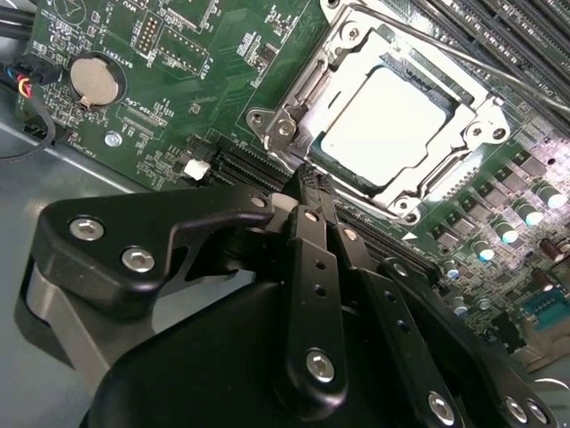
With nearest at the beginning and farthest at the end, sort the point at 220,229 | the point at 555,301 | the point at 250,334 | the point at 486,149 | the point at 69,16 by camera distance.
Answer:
the point at 250,334
the point at 220,229
the point at 69,16
the point at 486,149
the point at 555,301

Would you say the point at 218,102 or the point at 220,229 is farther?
the point at 218,102

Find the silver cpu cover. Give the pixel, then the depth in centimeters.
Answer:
[308,83], 14.5 centimeters

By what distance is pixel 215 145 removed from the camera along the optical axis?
0.159 m

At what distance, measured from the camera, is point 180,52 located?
0.479 ft

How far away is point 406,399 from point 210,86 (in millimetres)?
137

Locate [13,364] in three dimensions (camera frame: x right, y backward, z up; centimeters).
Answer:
(-15.9, -20.6, -8.8)

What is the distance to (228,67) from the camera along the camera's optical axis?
14.9 cm

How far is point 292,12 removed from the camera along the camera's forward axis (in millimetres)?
136

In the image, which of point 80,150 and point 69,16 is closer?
point 69,16

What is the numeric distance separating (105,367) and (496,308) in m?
0.232

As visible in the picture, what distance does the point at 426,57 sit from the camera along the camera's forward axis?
141 millimetres

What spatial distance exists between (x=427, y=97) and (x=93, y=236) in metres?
0.132

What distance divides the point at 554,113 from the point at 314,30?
110mm

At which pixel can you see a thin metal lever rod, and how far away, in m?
(462, 56), 0.142 m

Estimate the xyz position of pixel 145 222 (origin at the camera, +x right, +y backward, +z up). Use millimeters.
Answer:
(-31, -79, -2)

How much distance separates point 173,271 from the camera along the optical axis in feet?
0.299

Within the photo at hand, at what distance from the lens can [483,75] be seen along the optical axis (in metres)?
0.146

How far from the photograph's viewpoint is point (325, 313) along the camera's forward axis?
7.6 cm
